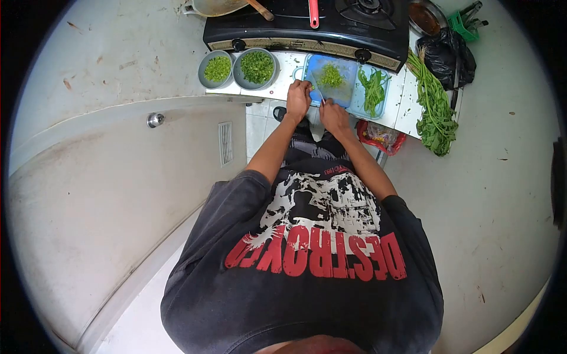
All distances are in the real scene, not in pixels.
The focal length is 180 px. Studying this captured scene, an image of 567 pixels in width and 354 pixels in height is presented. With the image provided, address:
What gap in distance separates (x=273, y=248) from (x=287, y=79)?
0.58 metres

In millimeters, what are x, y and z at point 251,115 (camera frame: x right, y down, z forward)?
(-317, -601, 1501)

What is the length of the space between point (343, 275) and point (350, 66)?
614mm

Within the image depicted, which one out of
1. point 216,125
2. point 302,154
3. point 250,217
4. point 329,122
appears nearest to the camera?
point 250,217

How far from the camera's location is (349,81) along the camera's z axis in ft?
1.71

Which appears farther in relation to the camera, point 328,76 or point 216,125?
point 216,125

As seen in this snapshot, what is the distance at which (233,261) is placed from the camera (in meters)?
0.23

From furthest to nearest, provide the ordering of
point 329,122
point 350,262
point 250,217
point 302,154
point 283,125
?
point 302,154 → point 329,122 → point 283,125 → point 250,217 → point 350,262

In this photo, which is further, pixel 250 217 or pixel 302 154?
pixel 302 154

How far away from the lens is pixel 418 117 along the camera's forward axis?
52.7cm

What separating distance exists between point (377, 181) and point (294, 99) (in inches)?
13.06

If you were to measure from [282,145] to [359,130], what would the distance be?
86.4 cm

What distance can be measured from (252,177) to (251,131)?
1316 mm

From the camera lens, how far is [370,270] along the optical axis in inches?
8.33

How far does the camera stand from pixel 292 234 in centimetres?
26.1

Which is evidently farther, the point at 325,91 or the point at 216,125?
the point at 216,125

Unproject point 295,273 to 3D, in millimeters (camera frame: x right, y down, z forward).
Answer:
(9, 112, 207)

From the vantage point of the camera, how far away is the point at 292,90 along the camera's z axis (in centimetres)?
50.5

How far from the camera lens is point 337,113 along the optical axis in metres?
0.51

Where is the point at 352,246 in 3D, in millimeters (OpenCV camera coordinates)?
(98, 94, 251)

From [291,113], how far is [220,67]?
1.244ft

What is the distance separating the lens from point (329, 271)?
20.9 cm

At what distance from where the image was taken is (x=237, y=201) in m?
0.32
